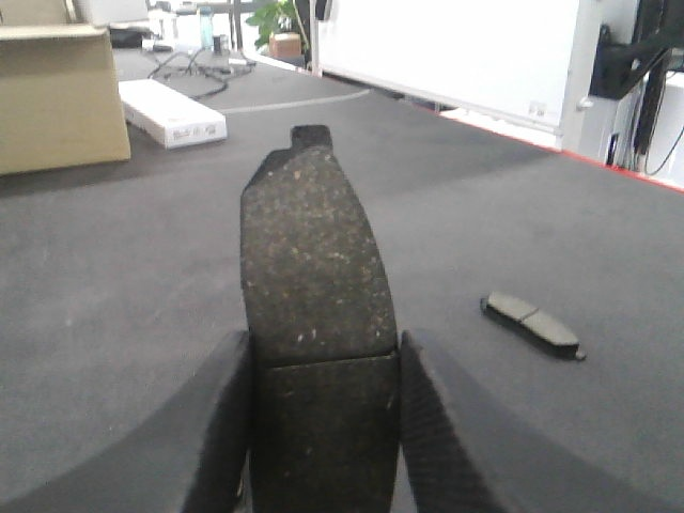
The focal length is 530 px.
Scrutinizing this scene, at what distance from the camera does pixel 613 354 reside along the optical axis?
0.499 m

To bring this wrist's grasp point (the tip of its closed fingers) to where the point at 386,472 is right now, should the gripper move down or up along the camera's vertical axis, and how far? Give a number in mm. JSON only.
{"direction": "down", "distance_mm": 25}

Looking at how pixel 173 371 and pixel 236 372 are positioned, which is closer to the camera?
pixel 236 372

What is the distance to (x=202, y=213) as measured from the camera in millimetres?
810

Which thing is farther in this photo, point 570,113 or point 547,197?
point 570,113

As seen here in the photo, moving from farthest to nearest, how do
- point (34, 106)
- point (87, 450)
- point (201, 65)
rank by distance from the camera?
point (201, 65) → point (34, 106) → point (87, 450)

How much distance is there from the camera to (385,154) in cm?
107.3

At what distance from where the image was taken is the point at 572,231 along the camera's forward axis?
2.413 ft

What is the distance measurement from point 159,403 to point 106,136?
0.721m

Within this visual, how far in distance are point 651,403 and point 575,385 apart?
0.059 meters

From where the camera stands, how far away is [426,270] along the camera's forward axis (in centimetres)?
64.2

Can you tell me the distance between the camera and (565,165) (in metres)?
0.990

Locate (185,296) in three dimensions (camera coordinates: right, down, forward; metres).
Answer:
(-0.161, 0.071, 0.593)

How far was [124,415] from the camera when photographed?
435 millimetres

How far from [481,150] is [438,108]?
0.415 m

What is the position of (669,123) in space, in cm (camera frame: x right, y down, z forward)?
(106.2, -34.5, 165.3)

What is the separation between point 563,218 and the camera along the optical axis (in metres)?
0.778

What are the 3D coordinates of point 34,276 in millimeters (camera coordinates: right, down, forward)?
(-355, 51, 642)

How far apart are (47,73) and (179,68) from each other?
1235 millimetres

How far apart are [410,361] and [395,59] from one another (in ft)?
5.187

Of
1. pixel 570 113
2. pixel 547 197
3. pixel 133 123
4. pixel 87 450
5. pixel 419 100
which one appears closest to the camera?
pixel 87 450

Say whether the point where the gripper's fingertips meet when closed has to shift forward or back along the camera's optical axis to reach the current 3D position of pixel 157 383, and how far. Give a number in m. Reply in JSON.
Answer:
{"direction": "forward", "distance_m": 0.348}

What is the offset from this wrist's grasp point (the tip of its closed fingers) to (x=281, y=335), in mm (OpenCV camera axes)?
(-11, -7, 1)

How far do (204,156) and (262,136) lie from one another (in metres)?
0.187

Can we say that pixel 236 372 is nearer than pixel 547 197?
Yes

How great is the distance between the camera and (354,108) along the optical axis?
1.457 metres

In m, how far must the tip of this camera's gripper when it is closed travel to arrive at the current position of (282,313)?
0.016
